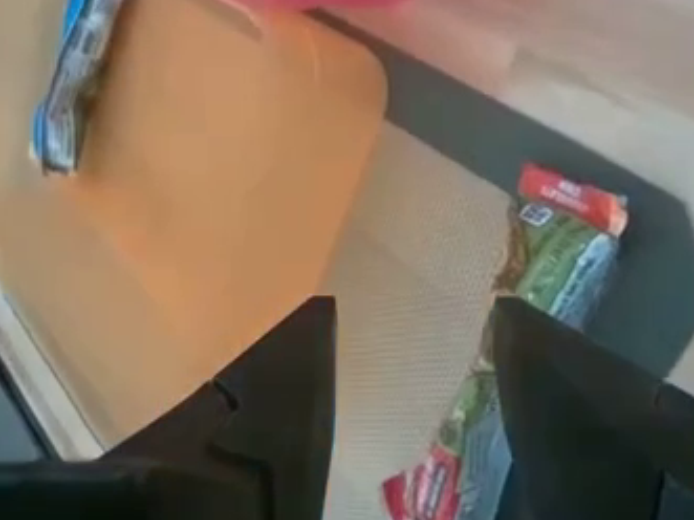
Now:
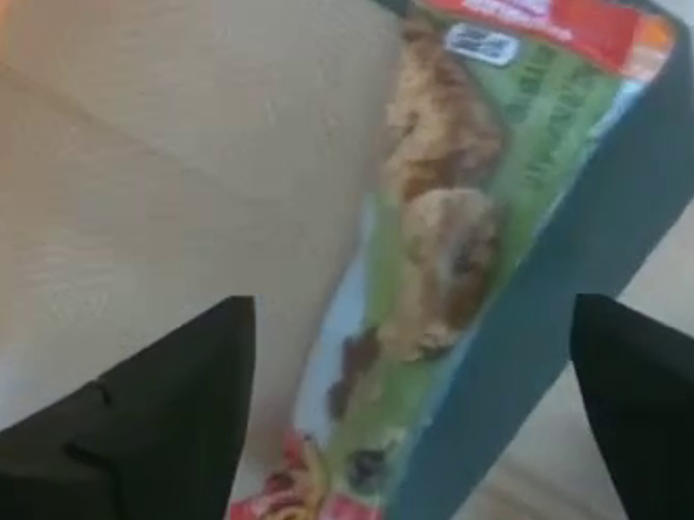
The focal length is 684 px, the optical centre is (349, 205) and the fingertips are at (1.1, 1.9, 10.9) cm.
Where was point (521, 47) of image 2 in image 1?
[552, 216]
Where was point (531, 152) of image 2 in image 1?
[537, 271]
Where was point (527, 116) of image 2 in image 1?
[539, 252]
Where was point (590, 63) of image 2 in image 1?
[586, 225]
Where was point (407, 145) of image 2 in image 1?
[494, 267]
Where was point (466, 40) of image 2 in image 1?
[528, 213]
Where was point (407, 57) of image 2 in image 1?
[507, 221]
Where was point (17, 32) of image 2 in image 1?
[358, 212]
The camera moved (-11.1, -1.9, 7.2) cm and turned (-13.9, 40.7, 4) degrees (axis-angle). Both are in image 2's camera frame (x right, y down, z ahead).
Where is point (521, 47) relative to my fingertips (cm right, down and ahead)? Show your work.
Match in image 1: (552, 216)
Lens distortion: small
With the camera's turn undone = (552, 216) rotated by (13.9, -40.7, -4) degrees = (32, 39)
Parallax in x = 32 − 521 = -489 px
Pixels from centre = 32 − 349 = -317 px
Depth = (focal length × move right − pixels from centre × move ahead) ÷ parallax = (684 × (-11.1) − (-317) × 7.2) ÷ (-489) = (-7592.4 − (-2282.4)) ÷ (-489) = -5310 ÷ (-489) = 10.9 cm
Right of the camera = (x − centre x) × depth ÷ focal length = (521 − 349) × 10.9 ÷ 684 = 2.7 cm
Down from the camera = (y − centre y) × depth ÷ focal length = (47 − 205) × 10.9 ÷ 684 = -2.5 cm
Offset = (right, down, depth) − fingertips = (2.7, -2.5, 10.9) − (1.1, 1.9, 10.9) = (1.6, -4.4, 0.0) cm
Is that point where the fingertips would close? no
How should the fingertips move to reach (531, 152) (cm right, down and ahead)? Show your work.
Match in image 1: (537, 271)
Lens distortion: small
With the camera's turn undone = (537, 271) rotated by (13.9, -40.7, -4) degrees = (20, 100)
Parallax in x = 20 − 531 = -511 px
Pixels from centre = 20 − 349 = -329 px
Depth = (focal length × move right − pixels from centre × move ahead) ÷ parallax = (684 × (-11.1) − (-329) × 7.2) ÷ (-511) = (-7592.4 − (-2368.8)) ÷ (-511) = -5223.6 ÷ (-511) = 10.2 cm
Right of the camera = (x − centre x) × depth ÷ focal length = (531 − 349) × 10.2 ÷ 684 = 2.7 cm
Down from the camera = (y − centre y) × depth ÷ focal length = (152 − 205) × 10.2 ÷ 684 = -0.8 cm
Offset = (right, down, depth) − fingertips = (2.7, -0.8, 10.2) − (1.1, 1.9, 10.9) = (1.6, -2.7, -0.7) cm
Is that point where the fingertips would close? no
